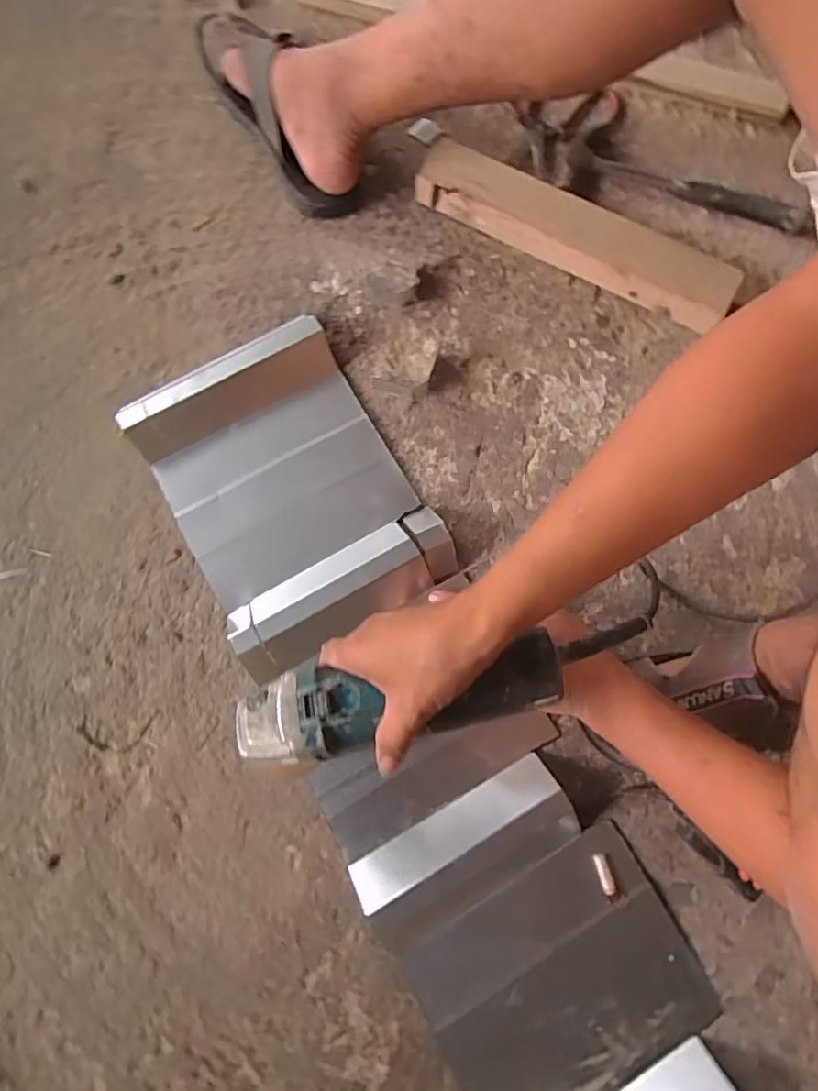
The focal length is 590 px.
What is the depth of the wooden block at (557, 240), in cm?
63.3
